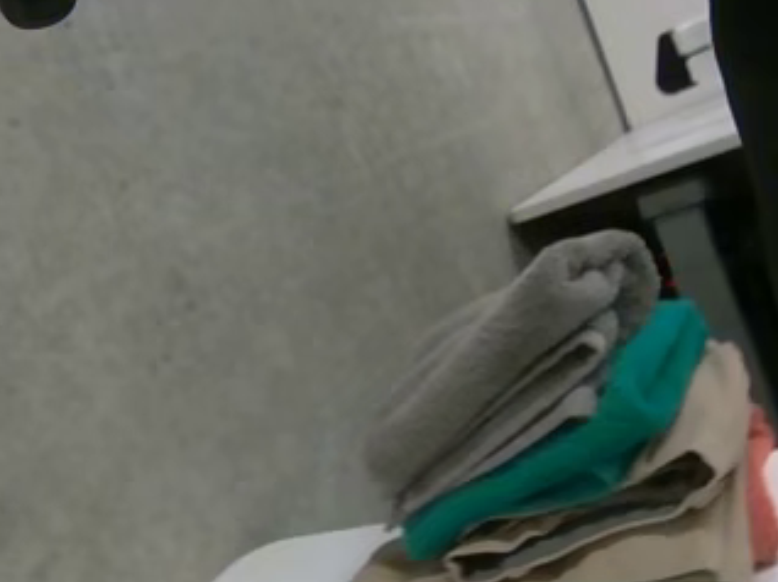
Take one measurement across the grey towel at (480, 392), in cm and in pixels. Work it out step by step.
Physical span ≈ 23.1 cm
Endpoints: (369, 471), (655, 269)
Apparent span = √((655 − 369)² + (471 − 269)²) = 350 px
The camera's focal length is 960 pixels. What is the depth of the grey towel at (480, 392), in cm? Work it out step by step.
Depth = focal length × physical span ÷ apparent span = 960 × 23.1 ÷ 350 = 63.4 cm
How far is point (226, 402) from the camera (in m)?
1.00
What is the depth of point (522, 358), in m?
0.57
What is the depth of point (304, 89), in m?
1.31
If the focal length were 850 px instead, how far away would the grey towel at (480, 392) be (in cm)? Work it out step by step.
Depth = focal length × physical span ÷ apparent span = 850 × 23.1 ÷ 350 = 56.1 cm
